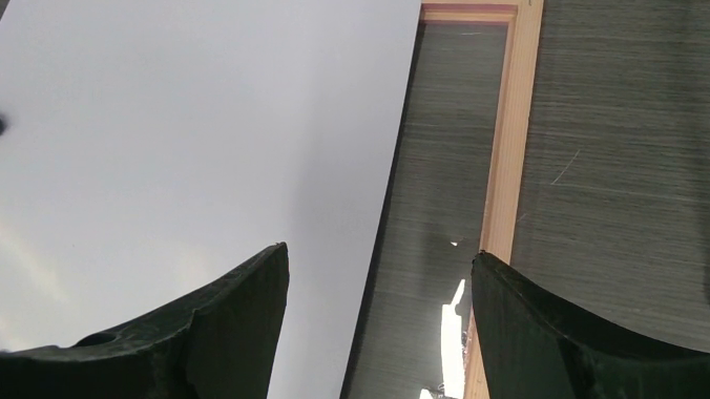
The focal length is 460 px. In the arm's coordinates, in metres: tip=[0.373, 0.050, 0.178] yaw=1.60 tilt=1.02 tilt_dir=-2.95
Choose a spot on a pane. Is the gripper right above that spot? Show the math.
Pane: at (426, 243)
Where the gripper would land: (440, 259)
Gap right in the picture: about -0.010 m
Gap up in the picture: about 0.011 m
Picture right, in the arm's axes = (cos(yaw), sin(yaw)) = (cos(1.60), sin(1.60)) = (-0.029, 1.000)
Picture up, in the arm's axes = (-sin(yaw), cos(yaw)) = (-1.000, -0.029)
Move = gap right * picture right + gap up * picture up = -0.010 * (-0.029, 1.000) + 0.011 * (-1.000, -0.029) = (-0.011, -0.010) m
Goal = tip + move = (0.373, 0.050) + (-0.011, -0.010) = (0.362, 0.040) m
Distance to move = sqrt((-0.011)^2 + (-0.010)^2) = 0.015 m
Lined up (within 0.02 m)? 0.015 < 0.02, so yes
